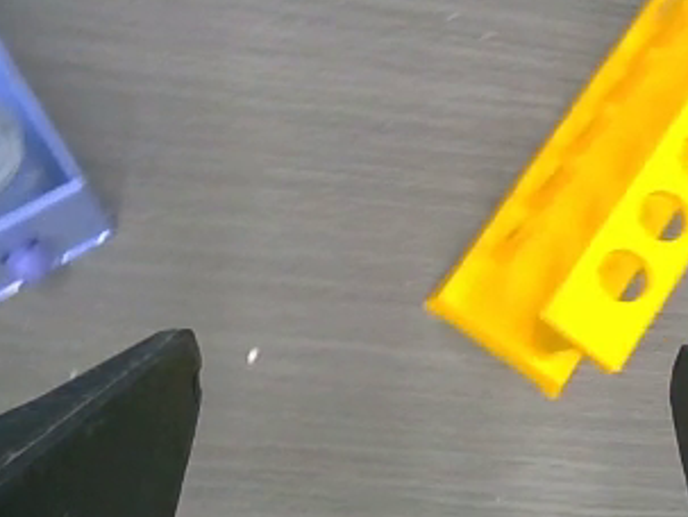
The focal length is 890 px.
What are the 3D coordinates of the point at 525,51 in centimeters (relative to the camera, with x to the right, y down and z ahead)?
(9.7, -11.1, 46.7)

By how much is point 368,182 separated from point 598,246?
5.33 inches

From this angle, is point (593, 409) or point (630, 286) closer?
point (630, 286)

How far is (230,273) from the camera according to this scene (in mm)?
434

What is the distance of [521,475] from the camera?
41.9 cm

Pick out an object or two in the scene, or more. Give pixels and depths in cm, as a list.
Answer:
- yellow rack (673,164): 36.0 cm

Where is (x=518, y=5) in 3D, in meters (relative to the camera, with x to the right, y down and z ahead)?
(0.094, -0.136, 0.472)

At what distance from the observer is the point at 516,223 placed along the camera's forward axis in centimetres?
42.9

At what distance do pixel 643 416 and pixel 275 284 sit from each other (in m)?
0.19

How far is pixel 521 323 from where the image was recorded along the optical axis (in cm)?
42.0

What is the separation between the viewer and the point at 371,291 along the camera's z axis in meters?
0.43

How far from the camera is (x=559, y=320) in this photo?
1.123 feet

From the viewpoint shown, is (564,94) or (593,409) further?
(564,94)

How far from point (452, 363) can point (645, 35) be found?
7.95 inches

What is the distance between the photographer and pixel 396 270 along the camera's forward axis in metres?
0.44

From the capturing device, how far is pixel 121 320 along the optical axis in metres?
0.43

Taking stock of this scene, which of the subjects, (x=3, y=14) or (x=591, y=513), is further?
(x=3, y=14)

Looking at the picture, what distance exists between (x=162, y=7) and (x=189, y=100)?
5.2 cm
